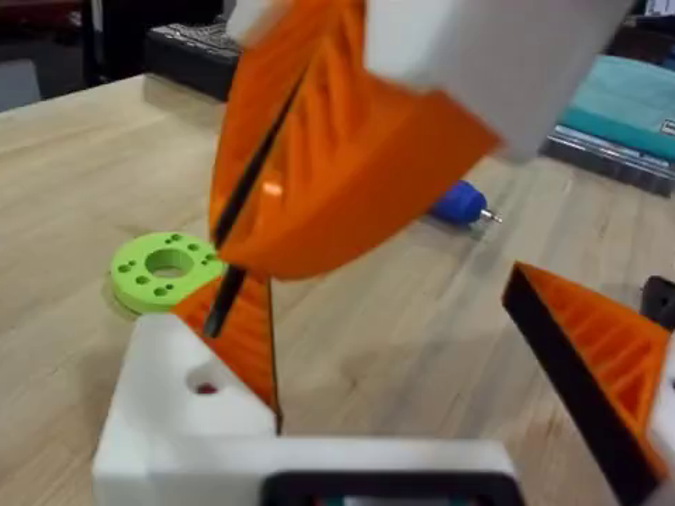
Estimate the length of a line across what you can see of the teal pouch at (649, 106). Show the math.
Real size ≈ 11.7 cm
Opposite edges: (636, 148), (663, 68)
Apparent size = √((663 − 636)² + (148 − 68)²) = 84 px
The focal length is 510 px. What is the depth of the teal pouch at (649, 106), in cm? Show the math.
Distance = focal length × real size / apparent size = 510 × 11.7 / 84 = 71.0 cm
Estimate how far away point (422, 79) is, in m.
0.09
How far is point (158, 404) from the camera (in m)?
0.12
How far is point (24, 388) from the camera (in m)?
0.32
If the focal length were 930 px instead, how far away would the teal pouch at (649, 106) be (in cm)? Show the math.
Distance = focal length × real size / apparent size = 930 × 11.7 / 84 = 129.5 cm
